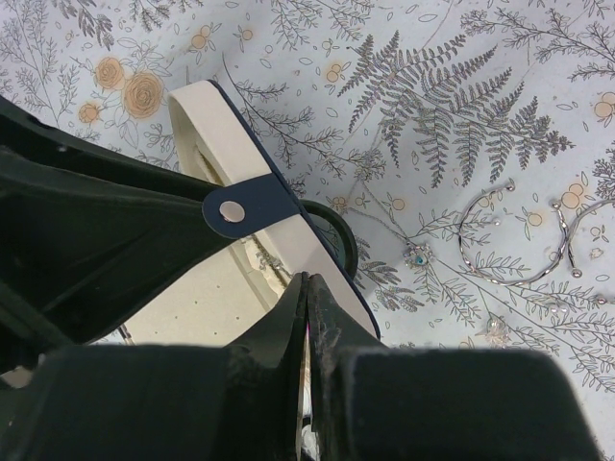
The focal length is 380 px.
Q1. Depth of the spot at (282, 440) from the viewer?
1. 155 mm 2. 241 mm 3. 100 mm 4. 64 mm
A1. 4

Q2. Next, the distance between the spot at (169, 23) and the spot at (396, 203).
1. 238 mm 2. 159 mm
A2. 1

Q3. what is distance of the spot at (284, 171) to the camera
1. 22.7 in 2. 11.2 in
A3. 2

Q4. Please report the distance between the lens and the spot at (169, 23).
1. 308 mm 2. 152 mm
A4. 1

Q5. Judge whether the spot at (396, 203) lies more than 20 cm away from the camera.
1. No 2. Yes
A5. 2

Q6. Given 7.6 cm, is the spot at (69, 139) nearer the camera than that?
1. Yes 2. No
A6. 2

